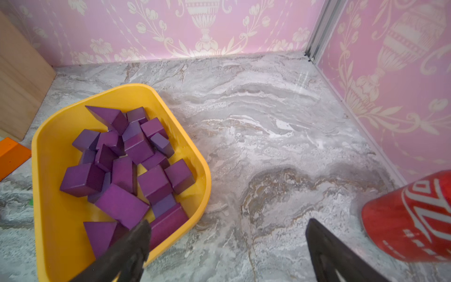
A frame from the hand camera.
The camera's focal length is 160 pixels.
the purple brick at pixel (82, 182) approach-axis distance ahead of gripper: 8.4 centimetres.
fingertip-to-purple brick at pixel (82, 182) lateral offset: 17.4 centimetres to the left.
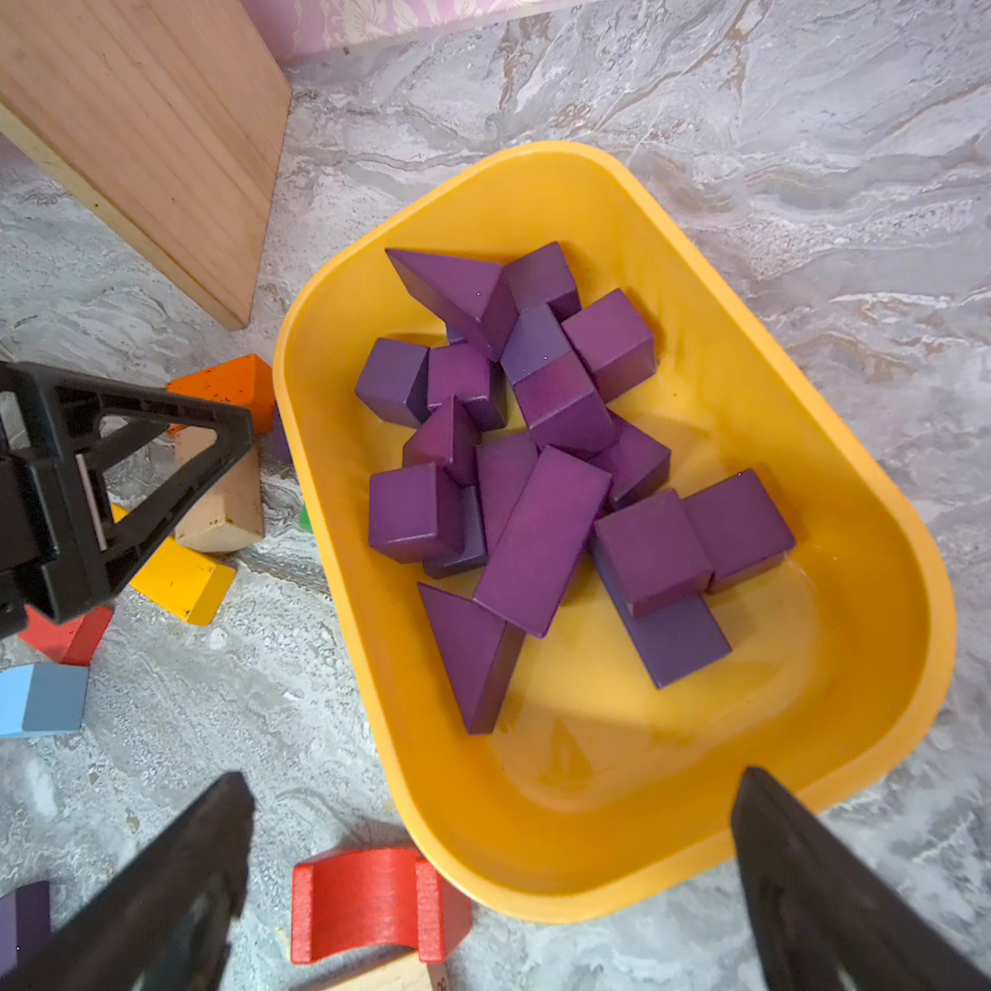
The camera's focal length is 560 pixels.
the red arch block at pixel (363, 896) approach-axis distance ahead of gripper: 5.8 centimetres.
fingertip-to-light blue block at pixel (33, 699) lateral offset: 21.6 centimetres to the left.
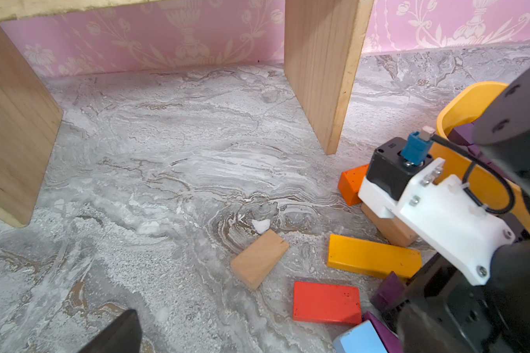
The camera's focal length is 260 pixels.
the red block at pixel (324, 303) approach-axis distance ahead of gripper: 9.9 centimetres.
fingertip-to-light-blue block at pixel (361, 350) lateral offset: 7.0 centimetres to the right.
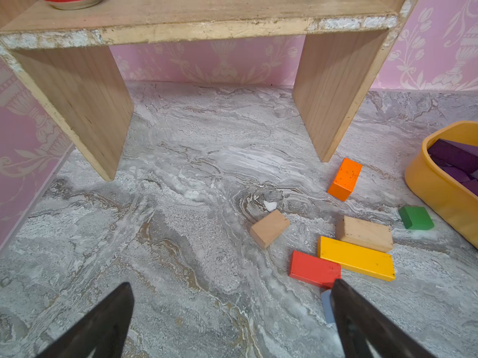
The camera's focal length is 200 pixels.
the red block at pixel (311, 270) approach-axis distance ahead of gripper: 11.4 centimetres.
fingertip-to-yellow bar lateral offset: 17.8 centimetres to the right.
